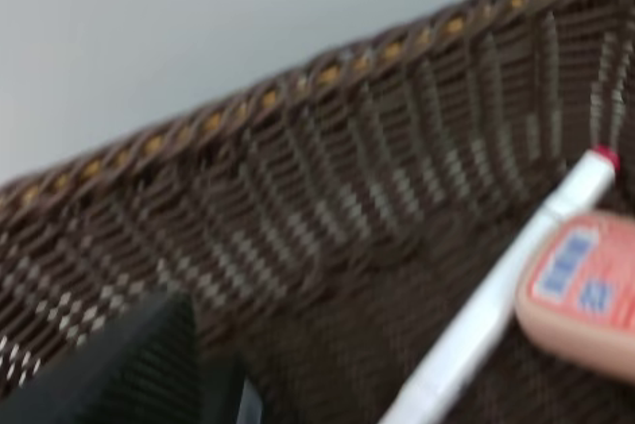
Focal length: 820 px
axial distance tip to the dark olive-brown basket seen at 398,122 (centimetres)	16.8
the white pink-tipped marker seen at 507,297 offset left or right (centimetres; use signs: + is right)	2.4
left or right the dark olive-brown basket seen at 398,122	left
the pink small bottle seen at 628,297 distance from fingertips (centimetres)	15.2
